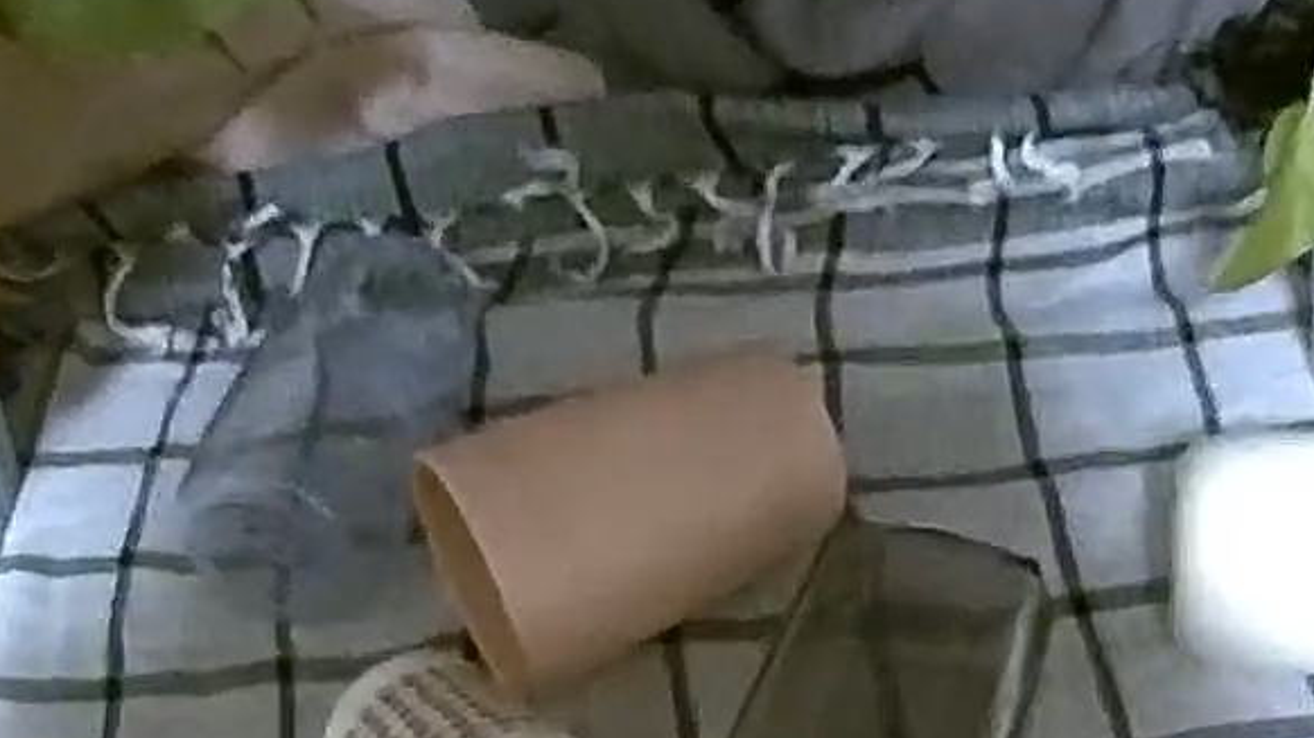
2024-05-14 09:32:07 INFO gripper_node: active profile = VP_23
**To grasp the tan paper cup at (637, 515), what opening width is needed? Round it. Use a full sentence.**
To grasp the tan paper cup at (637, 515), the gripper must open about 7 centimeters.

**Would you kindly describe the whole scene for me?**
A tan cup lies on its side on a white cloth with a dark grid pattern and a fringed edge, with see-through items on either side of it and part of a white item with a brown pattern below. A bright white object sits at the right edge, and a blurry pinkish shape fills part of the upper left. Bits of green show near the upper left and right edges.

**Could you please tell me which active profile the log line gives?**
The active profile is VP_23.

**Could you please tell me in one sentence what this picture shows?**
It shows a tan cup lying on its side on a white cloth with dark grid lines, with some see-through items and a patterned white item nearby.

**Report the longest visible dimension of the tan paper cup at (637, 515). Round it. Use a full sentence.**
The estimate for the length of the tan paper cup at (637, 515) is 12 centimeters.

